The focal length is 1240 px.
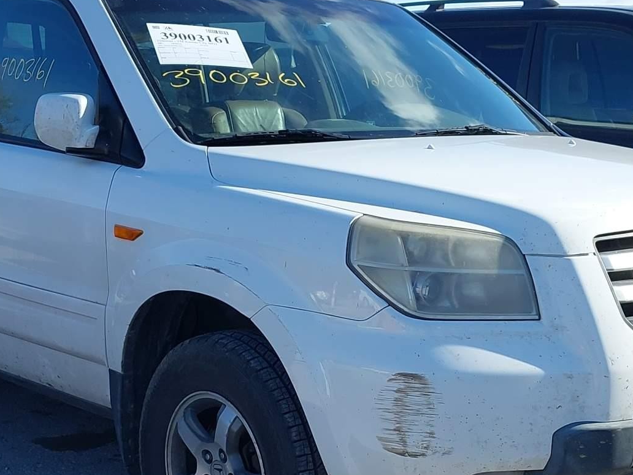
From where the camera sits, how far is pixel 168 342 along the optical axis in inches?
158

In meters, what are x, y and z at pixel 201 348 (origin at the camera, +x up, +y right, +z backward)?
(-0.33, -0.33, -3.61)

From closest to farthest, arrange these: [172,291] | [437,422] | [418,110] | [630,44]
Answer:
[437,422] < [172,291] < [418,110] < [630,44]

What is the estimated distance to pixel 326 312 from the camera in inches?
128

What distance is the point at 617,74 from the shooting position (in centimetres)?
666

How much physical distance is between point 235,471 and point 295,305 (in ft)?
1.99

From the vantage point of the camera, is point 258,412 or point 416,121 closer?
point 258,412

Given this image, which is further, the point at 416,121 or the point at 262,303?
the point at 416,121

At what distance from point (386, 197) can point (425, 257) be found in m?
0.25

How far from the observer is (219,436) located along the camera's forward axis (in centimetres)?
364

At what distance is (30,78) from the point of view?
4632 mm

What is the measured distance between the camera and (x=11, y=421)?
18.8ft

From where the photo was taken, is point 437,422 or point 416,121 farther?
point 416,121

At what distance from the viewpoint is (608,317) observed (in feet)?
10.4

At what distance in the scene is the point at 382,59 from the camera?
4.75 metres

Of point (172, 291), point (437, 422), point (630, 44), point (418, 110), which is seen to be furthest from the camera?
point (630, 44)

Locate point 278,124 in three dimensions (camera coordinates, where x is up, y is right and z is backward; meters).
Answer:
(0.37, -0.12, -4.13)

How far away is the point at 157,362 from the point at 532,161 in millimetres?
1364

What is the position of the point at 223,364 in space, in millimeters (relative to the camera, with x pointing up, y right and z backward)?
(-362, -263, -3513)

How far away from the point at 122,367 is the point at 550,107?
367 cm

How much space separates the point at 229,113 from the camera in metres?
4.10

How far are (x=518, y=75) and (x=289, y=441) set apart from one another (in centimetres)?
418

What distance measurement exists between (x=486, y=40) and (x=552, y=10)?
425 millimetres
